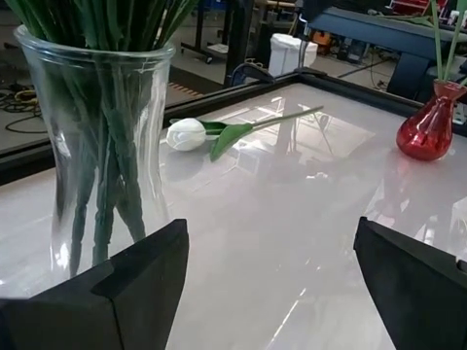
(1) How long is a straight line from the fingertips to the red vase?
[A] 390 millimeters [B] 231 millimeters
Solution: A
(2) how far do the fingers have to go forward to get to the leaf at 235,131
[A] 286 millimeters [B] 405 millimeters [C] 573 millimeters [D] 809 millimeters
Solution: A
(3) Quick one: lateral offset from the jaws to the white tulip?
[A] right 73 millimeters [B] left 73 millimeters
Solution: B
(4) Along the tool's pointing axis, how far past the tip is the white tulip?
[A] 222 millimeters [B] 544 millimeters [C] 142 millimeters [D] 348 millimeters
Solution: A
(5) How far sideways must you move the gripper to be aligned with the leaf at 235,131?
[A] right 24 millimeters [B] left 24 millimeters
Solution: B
